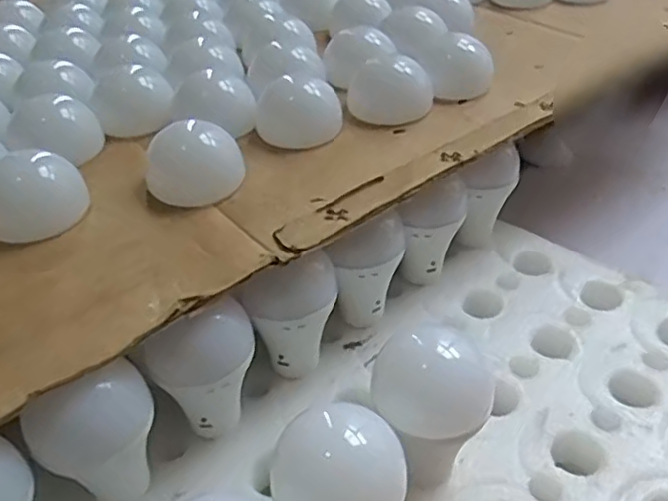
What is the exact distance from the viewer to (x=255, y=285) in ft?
1.379

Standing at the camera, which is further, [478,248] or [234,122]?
[478,248]

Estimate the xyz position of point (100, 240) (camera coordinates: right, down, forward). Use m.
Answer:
(-0.144, -0.006, 0.401)

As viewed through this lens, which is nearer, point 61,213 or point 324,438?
point 324,438

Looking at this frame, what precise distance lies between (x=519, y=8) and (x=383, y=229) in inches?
15.00

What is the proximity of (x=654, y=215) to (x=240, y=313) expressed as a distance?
1.760 ft

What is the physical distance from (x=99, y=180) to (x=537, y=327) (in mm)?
337

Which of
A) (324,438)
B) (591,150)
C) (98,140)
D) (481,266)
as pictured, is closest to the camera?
(324,438)

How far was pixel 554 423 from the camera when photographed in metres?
0.420

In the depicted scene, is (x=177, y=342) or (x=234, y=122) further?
(x=234, y=122)

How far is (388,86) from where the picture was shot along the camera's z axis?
0.507 meters

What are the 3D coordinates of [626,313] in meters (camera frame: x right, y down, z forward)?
(0.223, 0.048, 0.497)

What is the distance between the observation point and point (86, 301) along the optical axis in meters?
0.364

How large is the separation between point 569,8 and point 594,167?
0.199m

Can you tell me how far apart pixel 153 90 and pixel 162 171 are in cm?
11.3

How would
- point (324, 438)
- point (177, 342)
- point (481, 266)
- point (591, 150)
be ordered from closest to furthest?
1. point (324, 438)
2. point (177, 342)
3. point (481, 266)
4. point (591, 150)

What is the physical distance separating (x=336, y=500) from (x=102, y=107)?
35.2cm

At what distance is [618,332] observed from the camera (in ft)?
1.575

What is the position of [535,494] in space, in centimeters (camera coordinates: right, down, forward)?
(11.9, 14.4, 38.5)

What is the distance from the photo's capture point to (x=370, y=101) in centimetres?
51.1

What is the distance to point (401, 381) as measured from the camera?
0.344m

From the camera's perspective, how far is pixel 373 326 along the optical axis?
1.619ft

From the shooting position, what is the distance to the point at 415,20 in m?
0.591
